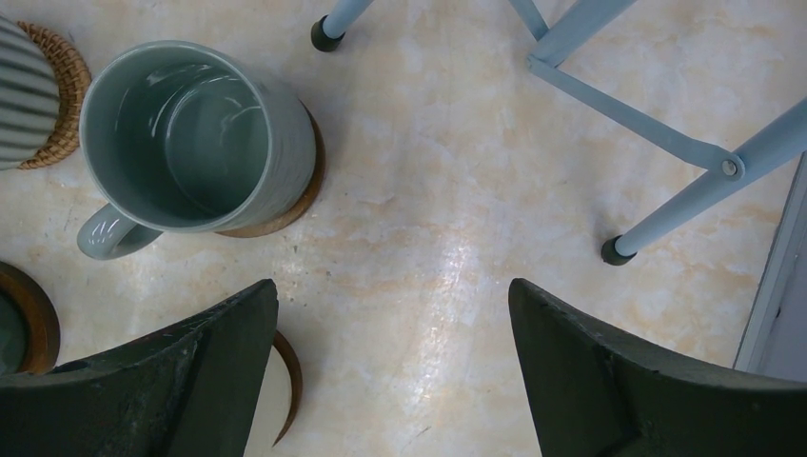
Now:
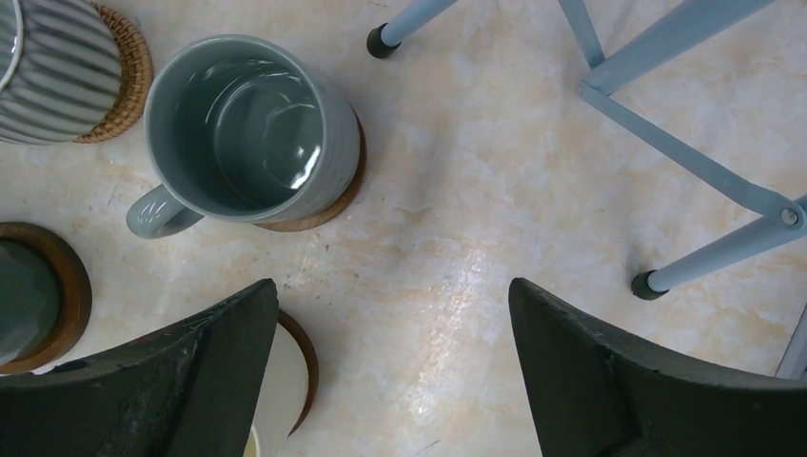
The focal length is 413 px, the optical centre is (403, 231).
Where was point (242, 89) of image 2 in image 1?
[187, 98]
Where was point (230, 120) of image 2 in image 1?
[180, 130]
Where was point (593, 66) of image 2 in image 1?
[538, 38]
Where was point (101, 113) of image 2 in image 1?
[42, 136]
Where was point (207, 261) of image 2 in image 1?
[175, 276]
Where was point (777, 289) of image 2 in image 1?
[740, 241]
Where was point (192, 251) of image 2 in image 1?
[158, 268]
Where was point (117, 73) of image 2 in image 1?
[54, 93]
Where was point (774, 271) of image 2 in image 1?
[736, 224]
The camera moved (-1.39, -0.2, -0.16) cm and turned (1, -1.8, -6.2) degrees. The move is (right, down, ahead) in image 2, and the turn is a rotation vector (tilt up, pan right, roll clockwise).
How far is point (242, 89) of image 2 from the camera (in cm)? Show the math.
Same point in image 1: (187, 98)
Lens distortion: small
With the camera's turn undone = (187, 98) rotated by (-1, 1.8, 6.2) degrees = (219, 87)
Parallax in x = 219 - 242 = -23 px
Pixels from centre = 219 - 403 = -184 px
Depth = (focal length · move right - pixels from centre · move ahead) / parallax = (413 · (-1.39) - (-184) · (-0.16)) / (-23) = (-574.07 - 29.44) / (-23) = -603.51 / (-23) = 26.2 cm
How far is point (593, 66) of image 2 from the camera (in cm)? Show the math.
Same point in image 1: (538, 38)
Lens distortion: small
With the camera's turn undone = (538, 38) rotated by (-1, 1.8, 6.2) degrees = (571, 61)
Parallax in x = 571 - 593 = -22 px
Pixels from centre = 571 - 403 = 168 px
Depth = (focal length · move right - pixels from centre · move ahead) / parallax = (413 · (-1.39) - 168 · (-0.16)) / (-22) = (-574.07 - (-26.88)) / (-22) = -547.19 / (-22) = 24.9 cm
